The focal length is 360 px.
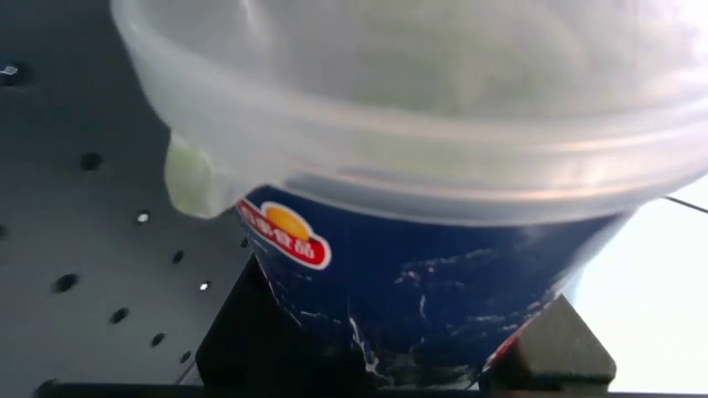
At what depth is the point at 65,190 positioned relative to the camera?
94 mm

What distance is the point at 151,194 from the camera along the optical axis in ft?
0.378

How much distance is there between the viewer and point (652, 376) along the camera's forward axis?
208mm

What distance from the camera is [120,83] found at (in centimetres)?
9.5

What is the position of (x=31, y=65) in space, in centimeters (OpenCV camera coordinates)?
(-7.1, -3.0, 7.8)

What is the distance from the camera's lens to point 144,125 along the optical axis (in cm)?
10.4

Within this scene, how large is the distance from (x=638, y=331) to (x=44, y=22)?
12.17 inches

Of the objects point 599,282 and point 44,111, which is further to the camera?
point 599,282

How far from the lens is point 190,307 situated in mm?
151

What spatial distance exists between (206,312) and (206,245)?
1.40 inches

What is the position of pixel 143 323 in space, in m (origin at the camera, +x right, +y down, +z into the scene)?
(-0.079, 0.044, 0.134)

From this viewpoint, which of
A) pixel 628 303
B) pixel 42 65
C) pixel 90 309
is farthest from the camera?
pixel 628 303

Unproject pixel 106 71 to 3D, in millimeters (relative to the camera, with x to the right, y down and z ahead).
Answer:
(-63, -34, 91)

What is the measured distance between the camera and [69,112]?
87mm

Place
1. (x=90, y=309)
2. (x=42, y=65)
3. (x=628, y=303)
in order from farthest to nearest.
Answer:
(x=628, y=303), (x=90, y=309), (x=42, y=65)

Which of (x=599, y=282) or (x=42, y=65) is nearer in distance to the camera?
(x=42, y=65)

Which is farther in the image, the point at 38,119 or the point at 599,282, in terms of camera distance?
the point at 599,282

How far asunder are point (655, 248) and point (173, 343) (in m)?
0.318

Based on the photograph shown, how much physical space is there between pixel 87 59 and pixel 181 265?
7.8 centimetres

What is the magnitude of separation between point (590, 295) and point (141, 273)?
260 millimetres

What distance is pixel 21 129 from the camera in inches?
3.19

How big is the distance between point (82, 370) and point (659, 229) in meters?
0.360

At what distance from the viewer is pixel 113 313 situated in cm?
12.1
